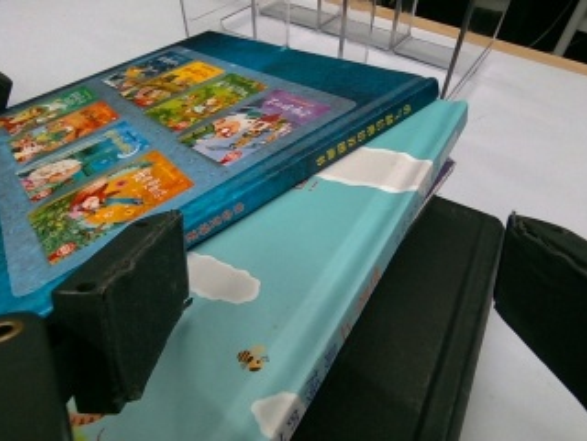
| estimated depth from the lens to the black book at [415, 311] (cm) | 14.7 |
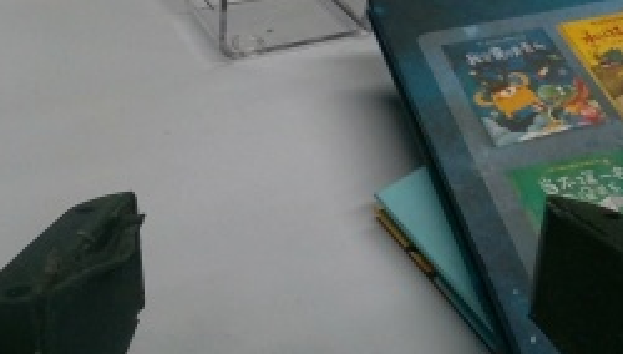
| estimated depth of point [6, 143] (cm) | 21.1 |
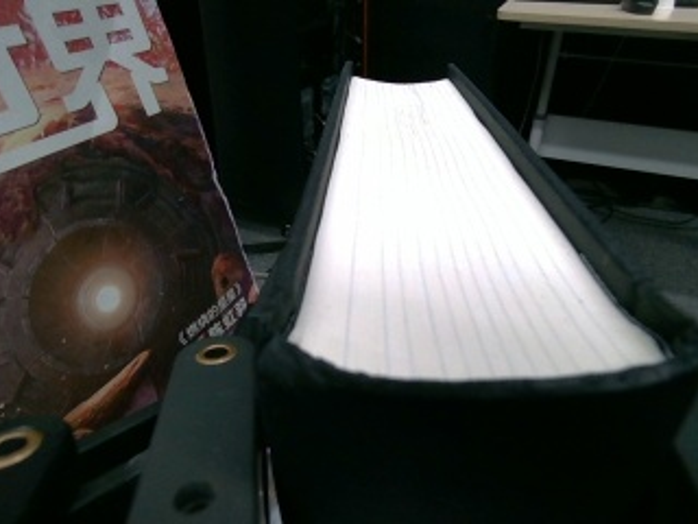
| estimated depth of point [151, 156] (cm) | 17.3 |
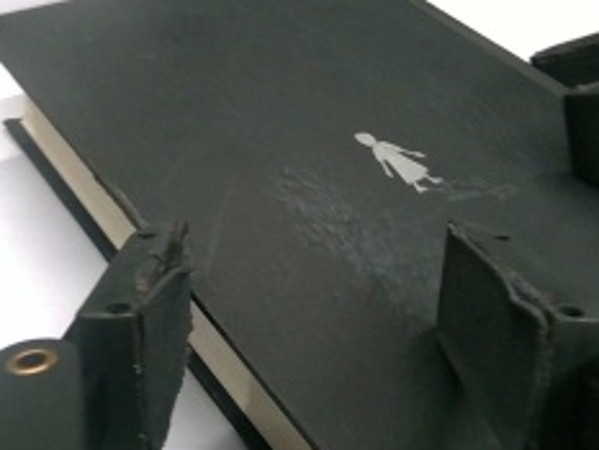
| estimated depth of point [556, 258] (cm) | 17.3 |
